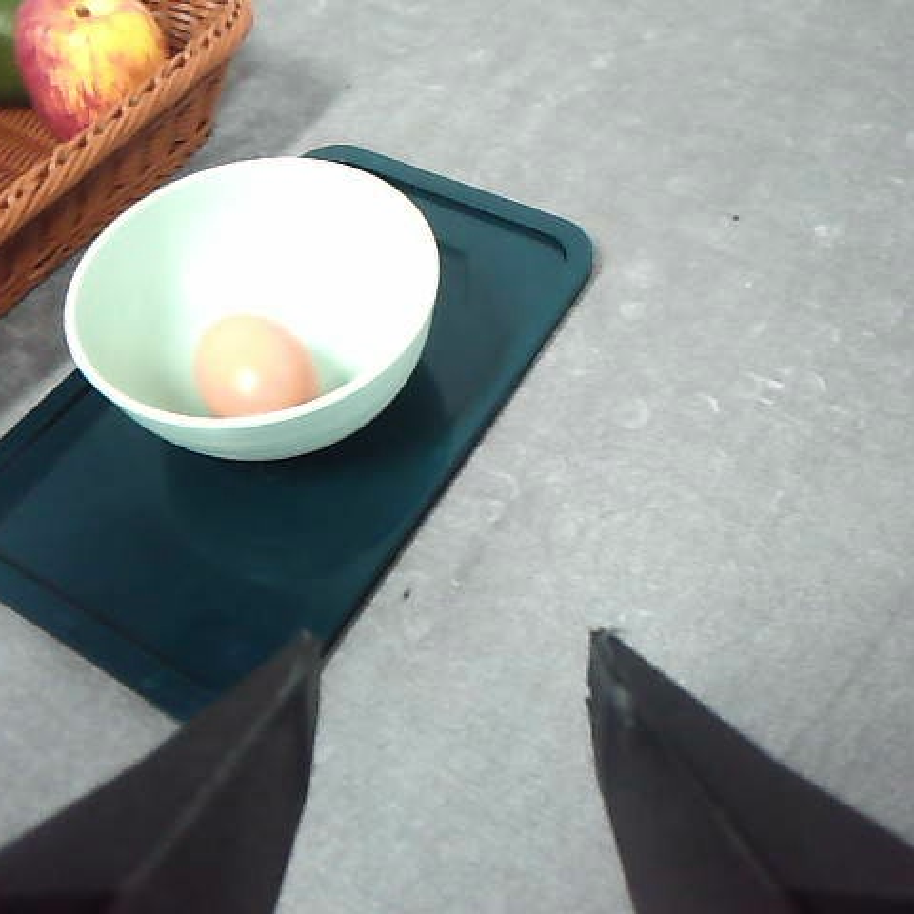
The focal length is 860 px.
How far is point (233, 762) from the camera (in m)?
0.088
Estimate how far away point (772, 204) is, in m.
0.407
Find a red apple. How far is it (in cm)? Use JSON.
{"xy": [84, 52], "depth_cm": 37.9}
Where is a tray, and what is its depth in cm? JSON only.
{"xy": [174, 562], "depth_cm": 31.4}
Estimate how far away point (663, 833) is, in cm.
9.0
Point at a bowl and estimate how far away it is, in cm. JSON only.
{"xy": [313, 246], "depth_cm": 35.8}
